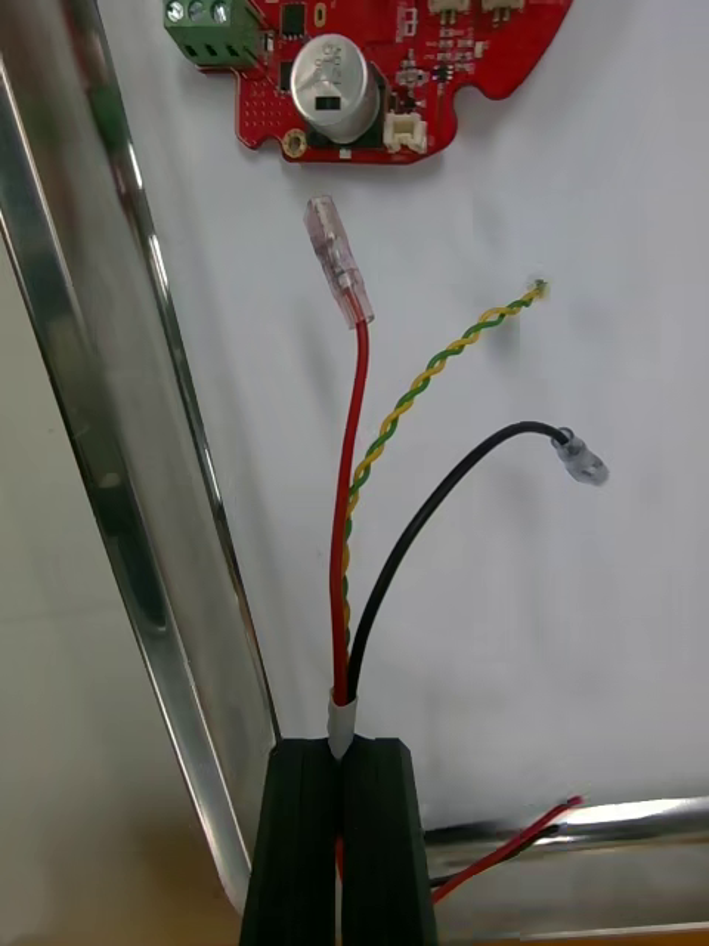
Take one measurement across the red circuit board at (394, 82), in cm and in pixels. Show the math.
Actual size: about 6.3 cm
Edges: (237, 82), (522, 82)
Size in pixels = 522 - 237 = 285 px
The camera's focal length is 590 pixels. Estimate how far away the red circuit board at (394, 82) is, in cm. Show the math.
Depth = focal length * actual size / size in pixels = 590 * 6.3 / 285 = 13.0 cm
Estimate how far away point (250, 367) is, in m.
0.154
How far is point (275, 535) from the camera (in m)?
0.167
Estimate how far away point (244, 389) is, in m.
0.155
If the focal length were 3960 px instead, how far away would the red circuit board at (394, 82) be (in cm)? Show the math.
Depth = focal length * actual size / size in pixels = 3960 * 6.3 / 285 = 87.5 cm
